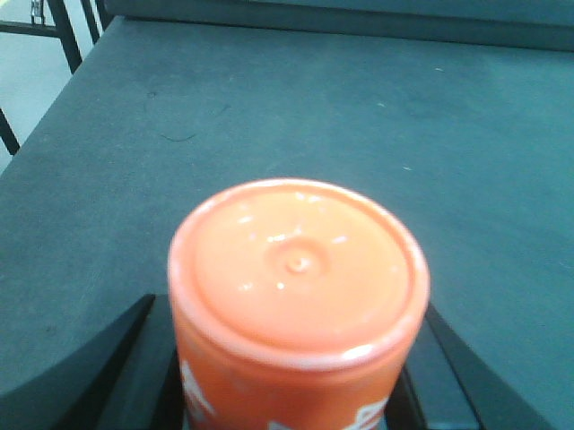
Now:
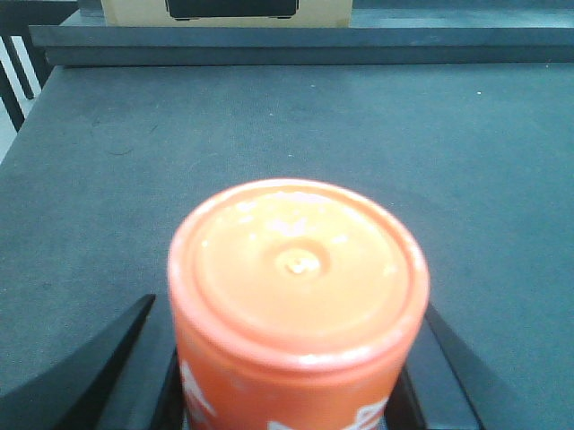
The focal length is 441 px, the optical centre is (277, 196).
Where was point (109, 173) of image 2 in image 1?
[160, 166]
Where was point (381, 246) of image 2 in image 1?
moved
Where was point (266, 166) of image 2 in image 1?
[372, 180]
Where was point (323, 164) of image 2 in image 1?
[455, 187]
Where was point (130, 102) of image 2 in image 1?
[198, 70]
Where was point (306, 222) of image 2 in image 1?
moved
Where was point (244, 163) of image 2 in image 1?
[341, 172]
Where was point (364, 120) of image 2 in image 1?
[514, 126]
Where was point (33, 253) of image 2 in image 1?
[43, 274]
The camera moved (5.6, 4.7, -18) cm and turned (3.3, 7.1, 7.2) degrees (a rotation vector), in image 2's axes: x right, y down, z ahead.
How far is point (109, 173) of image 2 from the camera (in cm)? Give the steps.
Same point in image 1: (160, 166)
Lens distortion: small
With the camera's turn undone = (160, 166) rotated by (-3.3, -7.1, -7.2) degrees = (98, 210)
Disparity in y = 210 − 173 = 37 px
Pixels from centre = 210 − 196 = 14 px
Depth = (focal length × move down − pixels from centre × move ahead) / disparity = (441 × 4.7 − 14 × (-18)) / 37 = (2072.7 − (-252)) / 37 = 2324.7 / 37 = 62.8 cm
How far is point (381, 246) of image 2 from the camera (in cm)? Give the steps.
Same point in image 1: it moved, so can't triangulate
Estimated depth ≈ 9.2 cm
